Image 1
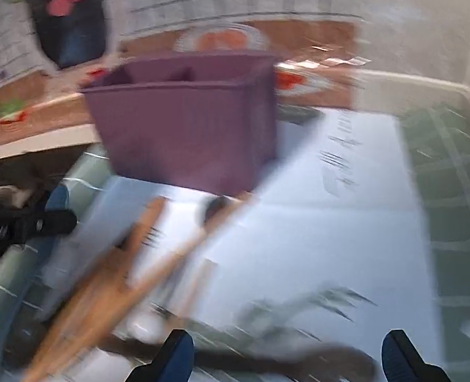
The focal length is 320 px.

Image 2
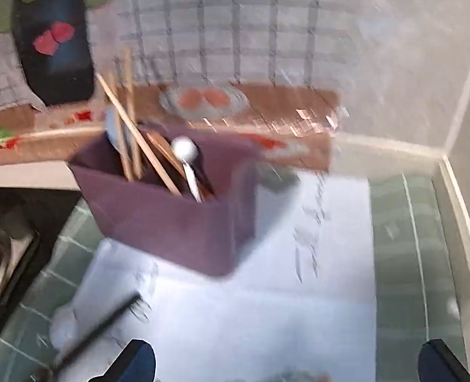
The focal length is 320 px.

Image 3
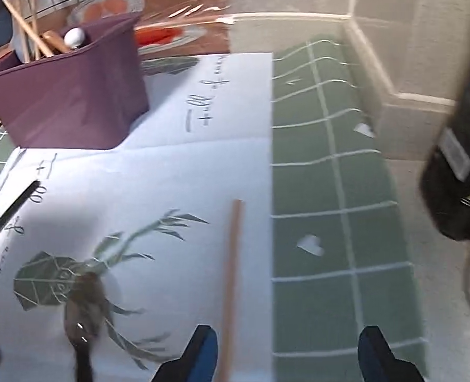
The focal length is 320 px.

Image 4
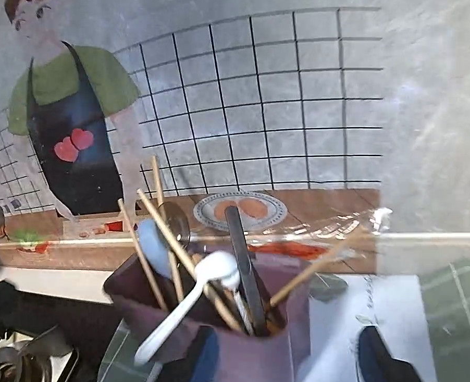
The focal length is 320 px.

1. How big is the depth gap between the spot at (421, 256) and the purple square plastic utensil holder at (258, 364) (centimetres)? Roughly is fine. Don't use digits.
eleven centimetres
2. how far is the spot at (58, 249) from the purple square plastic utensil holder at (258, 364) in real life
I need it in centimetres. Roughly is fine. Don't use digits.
forty-five centimetres
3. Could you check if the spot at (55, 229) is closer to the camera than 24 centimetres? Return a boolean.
false
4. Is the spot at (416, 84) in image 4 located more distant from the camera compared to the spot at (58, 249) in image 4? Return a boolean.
false
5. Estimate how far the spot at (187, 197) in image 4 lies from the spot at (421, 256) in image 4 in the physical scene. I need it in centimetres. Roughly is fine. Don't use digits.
thirty centimetres
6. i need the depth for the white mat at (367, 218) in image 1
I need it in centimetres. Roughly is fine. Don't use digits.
twenty-three centimetres
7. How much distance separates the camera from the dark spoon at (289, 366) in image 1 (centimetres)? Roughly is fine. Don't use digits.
sixteen centimetres
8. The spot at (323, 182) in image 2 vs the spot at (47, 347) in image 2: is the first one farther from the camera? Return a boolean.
true
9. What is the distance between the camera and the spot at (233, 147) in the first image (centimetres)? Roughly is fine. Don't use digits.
twenty-five centimetres
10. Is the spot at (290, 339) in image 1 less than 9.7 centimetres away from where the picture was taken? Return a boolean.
false
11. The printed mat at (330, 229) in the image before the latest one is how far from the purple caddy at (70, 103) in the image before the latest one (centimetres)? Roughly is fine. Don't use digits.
twenty-four centimetres
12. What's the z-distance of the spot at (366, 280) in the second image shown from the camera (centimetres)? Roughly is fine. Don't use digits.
twenty-eight centimetres
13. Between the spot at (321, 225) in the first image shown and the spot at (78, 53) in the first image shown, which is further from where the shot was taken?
the spot at (78, 53) in the first image shown
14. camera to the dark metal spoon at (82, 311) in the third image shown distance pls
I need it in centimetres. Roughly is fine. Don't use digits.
nineteen centimetres
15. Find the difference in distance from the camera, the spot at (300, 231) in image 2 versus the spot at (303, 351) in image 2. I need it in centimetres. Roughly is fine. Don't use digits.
ten centimetres
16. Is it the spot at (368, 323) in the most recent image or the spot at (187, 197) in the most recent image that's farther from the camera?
the spot at (187, 197) in the most recent image
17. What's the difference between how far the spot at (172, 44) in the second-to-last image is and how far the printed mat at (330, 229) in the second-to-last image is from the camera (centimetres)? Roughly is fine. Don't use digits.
nineteen centimetres
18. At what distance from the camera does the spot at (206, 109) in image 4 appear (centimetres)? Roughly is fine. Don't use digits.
thirty-four centimetres
